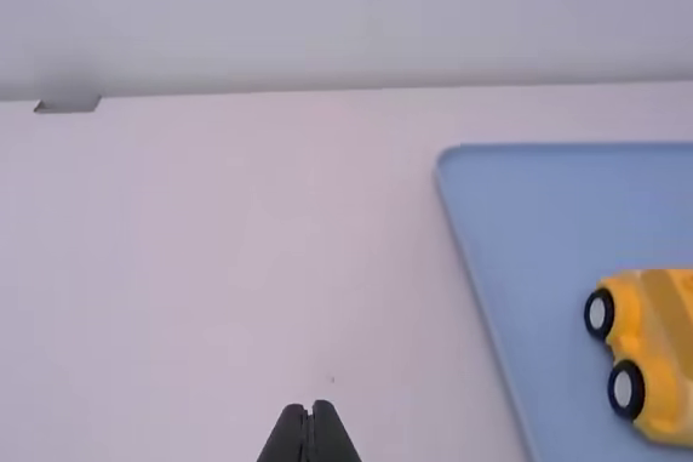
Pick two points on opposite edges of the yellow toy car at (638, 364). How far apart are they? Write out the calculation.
True size ~ 8.2 cm
Edge pixels: (638, 271), (638, 427)
Size in pixels = 427 - 271 = 156 px
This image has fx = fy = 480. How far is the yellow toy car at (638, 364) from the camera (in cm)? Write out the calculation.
Distance from the camera = focal length * true size / size in pixels = 480 * 8.2 / 156 = 25.2 cm
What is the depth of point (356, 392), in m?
0.259
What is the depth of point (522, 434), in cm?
23.6
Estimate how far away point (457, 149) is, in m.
0.410
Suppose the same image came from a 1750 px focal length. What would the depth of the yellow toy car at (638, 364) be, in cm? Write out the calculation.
Distance from the camera = focal length * true size / size in pixels = 1750 * 8.2 / 156 = 92.0 cm
